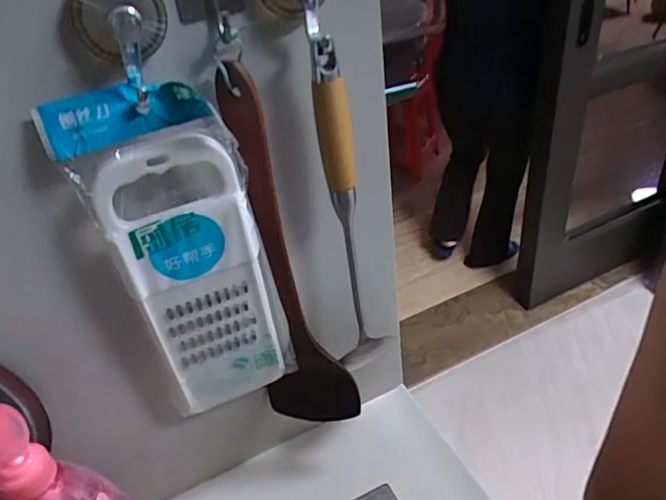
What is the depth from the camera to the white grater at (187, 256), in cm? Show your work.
Edges: (145, 140), (241, 396)
Real size across the line of sight ≈ 22.0 cm
Size in the image = √((241 - 145)² + (396 - 140)²) = 273 px
Focal length ≈ 540 px
Depth = focal length × real size / size in the image = 540 × 22.0 / 273 = 43.5 cm
